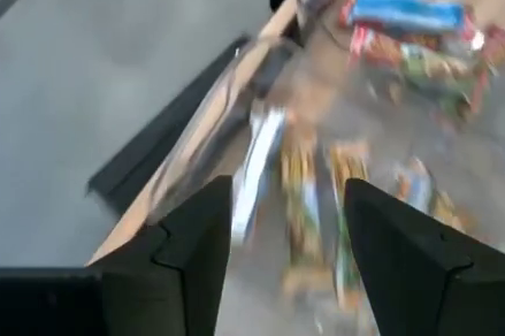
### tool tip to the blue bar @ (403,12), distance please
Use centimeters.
33.3 centimeters

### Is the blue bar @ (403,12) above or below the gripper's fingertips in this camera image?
above

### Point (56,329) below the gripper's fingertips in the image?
yes

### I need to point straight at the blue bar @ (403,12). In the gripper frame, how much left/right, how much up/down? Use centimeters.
13.3 centimeters to the right, 4.2 centimeters up

